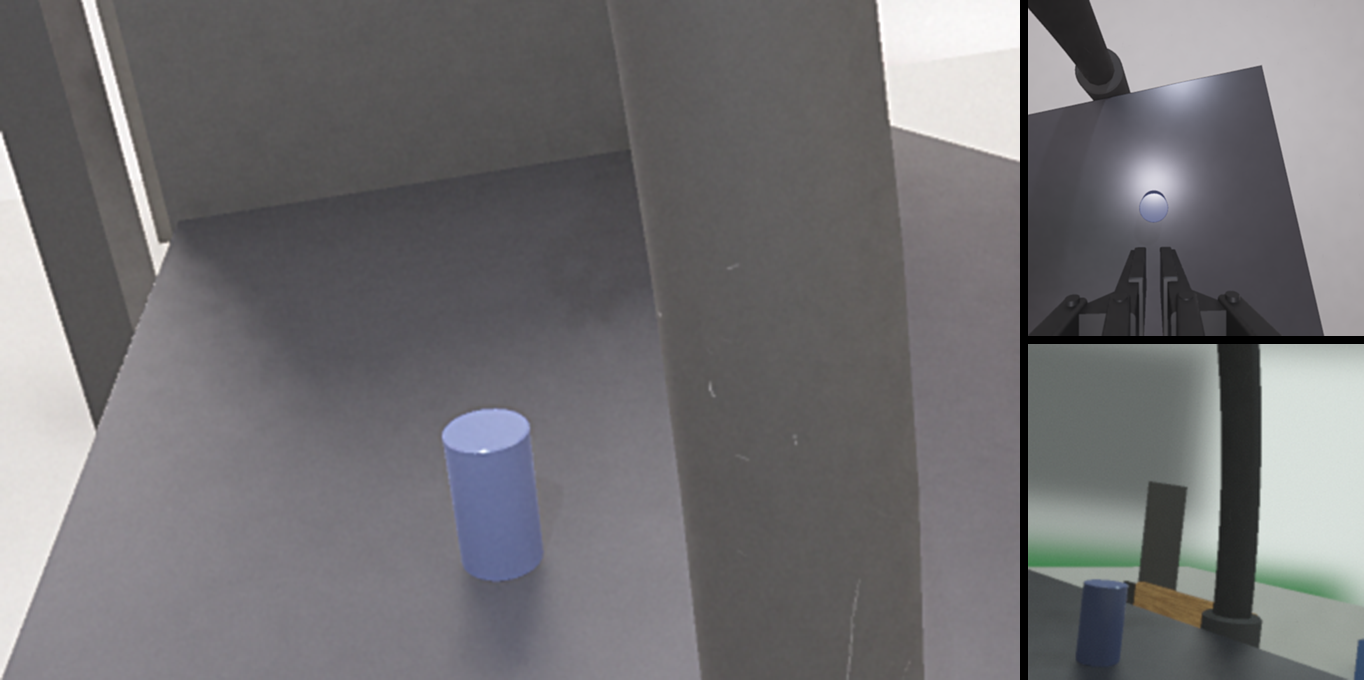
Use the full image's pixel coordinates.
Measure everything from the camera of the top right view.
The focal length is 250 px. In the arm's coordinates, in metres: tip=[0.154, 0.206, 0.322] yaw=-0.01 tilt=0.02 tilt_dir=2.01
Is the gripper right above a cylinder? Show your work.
Cylinder: at (1153, 206)
Where the gripper would land: (1154, 206)
Error right in the picture ≈ -0.001 m
Error up in the picture ≈ -0.002 m
Picture right, in the arm's axes = (cos(yaw), sin(yaw)) = (cos(-0.01), sin(-0.01)) = (1.000, -0.010)
Picture up, in the arm's axes = (-sin(yaw), cos(yaw)) = (0.010, 1.000)
Move = error right × picture right + error up × picture up = -0.001 × (1.000, -0.010) + (-0.002) × (0.010, 1.000) = (-0.001, -0.002) m
New position = tip + move = (0.154, 0.206) + (-0.001, -0.002) = (0.153, 0.204) m
Distance to move = √((-0.001)² + (-0.002)²) = 0.002 m
Lined up (within 0.02 m)? 0.002 < 0.02, so yes
